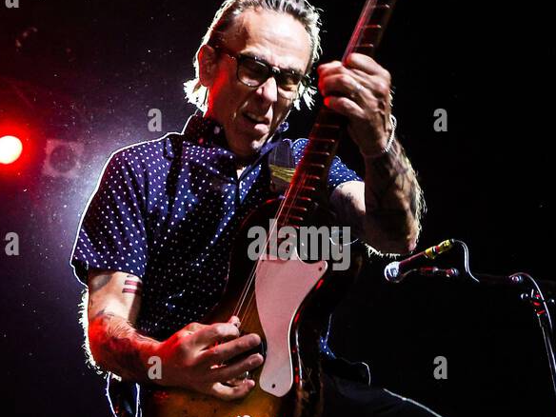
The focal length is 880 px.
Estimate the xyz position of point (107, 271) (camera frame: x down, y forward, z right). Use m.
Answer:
(0.16, 2.17, -0.42)

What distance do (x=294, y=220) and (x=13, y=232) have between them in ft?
6.58

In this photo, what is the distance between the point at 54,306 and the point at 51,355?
31 cm

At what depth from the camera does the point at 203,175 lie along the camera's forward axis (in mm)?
2359

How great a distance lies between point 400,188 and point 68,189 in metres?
2.09

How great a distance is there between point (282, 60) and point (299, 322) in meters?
0.83

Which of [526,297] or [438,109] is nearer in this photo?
[526,297]

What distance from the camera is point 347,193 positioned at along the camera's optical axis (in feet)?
7.59

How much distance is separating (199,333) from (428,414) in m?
0.54

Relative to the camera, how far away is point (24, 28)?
394cm

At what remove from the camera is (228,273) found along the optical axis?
7.02ft

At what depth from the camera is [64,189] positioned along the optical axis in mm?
3853

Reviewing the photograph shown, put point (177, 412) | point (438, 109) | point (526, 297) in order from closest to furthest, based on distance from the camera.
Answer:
point (177, 412) → point (526, 297) → point (438, 109)

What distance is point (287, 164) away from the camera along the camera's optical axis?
2.35 m

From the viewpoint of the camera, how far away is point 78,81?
387 cm

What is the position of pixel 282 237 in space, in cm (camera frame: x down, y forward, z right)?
(7, 204, 1)

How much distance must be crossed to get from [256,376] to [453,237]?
177 cm

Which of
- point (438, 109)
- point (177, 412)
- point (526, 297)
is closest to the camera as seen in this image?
point (177, 412)

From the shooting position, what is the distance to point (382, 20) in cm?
219

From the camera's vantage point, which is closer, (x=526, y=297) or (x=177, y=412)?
(x=177, y=412)

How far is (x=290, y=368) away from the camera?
188 centimetres

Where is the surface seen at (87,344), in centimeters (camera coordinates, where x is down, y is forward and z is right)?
(33, 215, -47)
